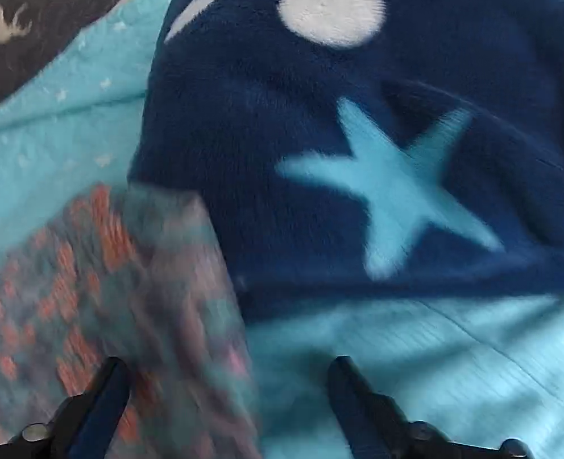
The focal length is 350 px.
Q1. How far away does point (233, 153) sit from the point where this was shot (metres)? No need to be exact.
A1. 0.11 meters

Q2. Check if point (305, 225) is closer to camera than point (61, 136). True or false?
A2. True

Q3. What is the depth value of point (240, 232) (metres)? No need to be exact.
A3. 0.11 meters

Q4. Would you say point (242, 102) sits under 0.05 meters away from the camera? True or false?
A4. False

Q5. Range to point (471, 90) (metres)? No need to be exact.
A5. 0.09 meters

